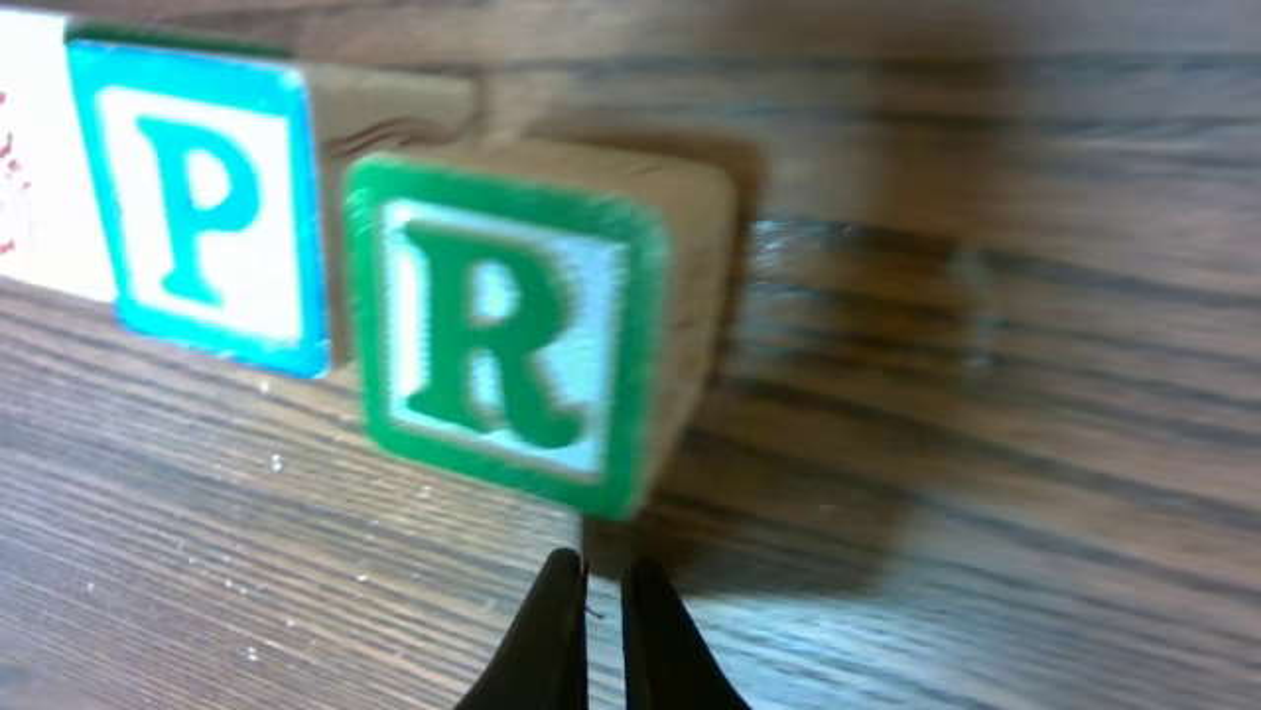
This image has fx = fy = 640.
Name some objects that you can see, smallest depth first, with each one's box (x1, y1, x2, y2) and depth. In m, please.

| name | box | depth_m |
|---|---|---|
| green letter block | [347, 144, 733, 517] | 0.056 |
| blue letter block | [69, 39, 331, 377] | 0.061 |
| white block | [0, 10, 116, 302] | 0.071 |

